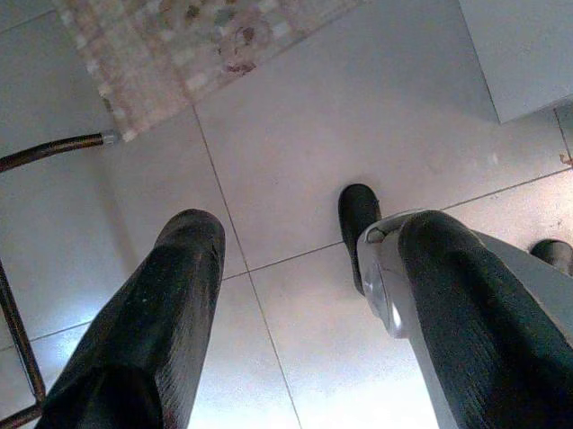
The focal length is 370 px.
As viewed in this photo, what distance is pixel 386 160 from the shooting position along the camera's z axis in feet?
2.022

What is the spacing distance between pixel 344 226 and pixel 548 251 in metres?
0.335

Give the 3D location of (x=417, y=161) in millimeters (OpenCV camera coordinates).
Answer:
(221, -89, 610)

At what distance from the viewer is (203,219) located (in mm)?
97

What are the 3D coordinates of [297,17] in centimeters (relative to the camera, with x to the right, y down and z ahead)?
(1.9, -33.7, 62.2)

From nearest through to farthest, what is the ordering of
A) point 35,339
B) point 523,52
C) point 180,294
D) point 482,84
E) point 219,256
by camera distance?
point 180,294 → point 219,256 → point 523,52 → point 482,84 → point 35,339

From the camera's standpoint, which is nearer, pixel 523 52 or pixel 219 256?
pixel 219 256

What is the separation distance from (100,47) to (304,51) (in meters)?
0.374

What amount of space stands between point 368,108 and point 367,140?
5.4cm

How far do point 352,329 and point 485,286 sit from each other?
609 millimetres

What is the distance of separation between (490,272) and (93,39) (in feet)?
2.582

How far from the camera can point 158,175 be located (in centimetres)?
66.3

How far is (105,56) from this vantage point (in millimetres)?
664

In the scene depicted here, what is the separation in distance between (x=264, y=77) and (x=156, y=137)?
220mm

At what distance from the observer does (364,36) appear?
0.611 metres

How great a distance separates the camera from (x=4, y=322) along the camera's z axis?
697 millimetres

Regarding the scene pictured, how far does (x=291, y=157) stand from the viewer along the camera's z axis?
635 mm

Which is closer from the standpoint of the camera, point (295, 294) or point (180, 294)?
point (180, 294)

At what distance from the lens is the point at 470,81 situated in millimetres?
595

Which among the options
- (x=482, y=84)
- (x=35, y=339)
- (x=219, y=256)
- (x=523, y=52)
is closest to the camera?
(x=219, y=256)

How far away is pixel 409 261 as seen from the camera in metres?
0.097

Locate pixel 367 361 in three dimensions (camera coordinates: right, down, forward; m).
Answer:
(0.143, 0.259, 0.639)

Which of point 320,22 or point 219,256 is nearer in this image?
point 219,256
